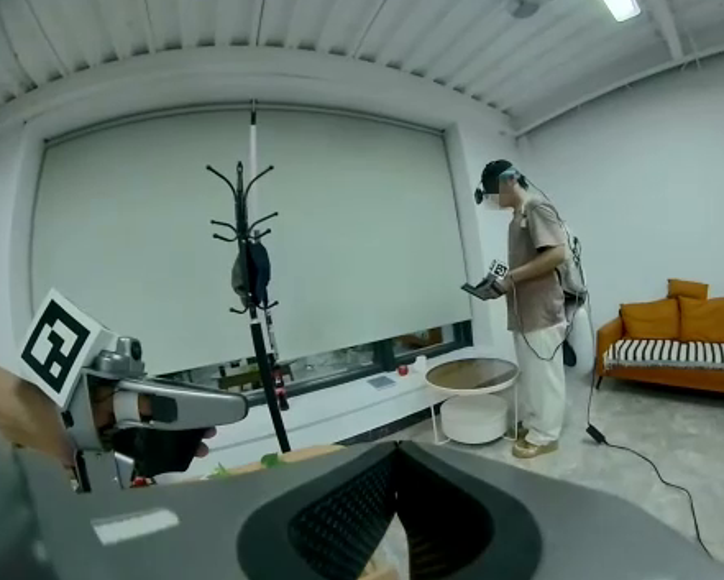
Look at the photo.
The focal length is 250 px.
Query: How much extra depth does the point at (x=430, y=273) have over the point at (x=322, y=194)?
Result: My estimate is 0.27 m.
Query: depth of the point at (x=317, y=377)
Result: 1.86 m from the camera.
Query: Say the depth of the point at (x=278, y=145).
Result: It's about 1.70 m away.
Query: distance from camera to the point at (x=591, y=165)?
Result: I'd estimate 1.74 m.
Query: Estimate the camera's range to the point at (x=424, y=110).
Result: Close to 1.99 m.
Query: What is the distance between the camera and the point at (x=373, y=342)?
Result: The point at (x=373, y=342) sits about 2.03 m away.
